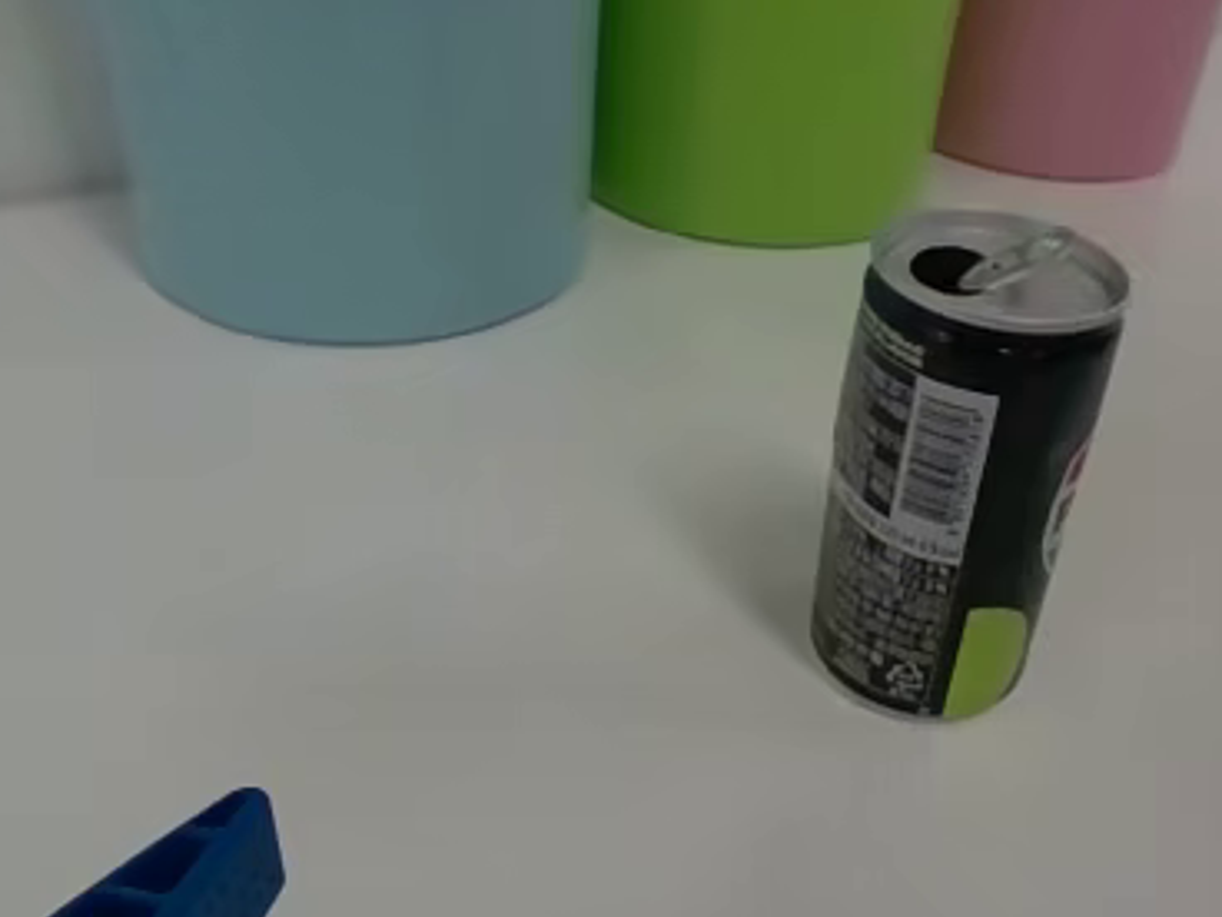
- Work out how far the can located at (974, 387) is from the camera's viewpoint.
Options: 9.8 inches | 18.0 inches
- 9.8 inches
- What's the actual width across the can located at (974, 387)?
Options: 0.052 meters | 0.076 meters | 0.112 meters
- 0.052 meters
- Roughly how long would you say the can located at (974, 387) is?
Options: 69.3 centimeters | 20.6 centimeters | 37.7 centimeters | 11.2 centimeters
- 11.2 centimeters
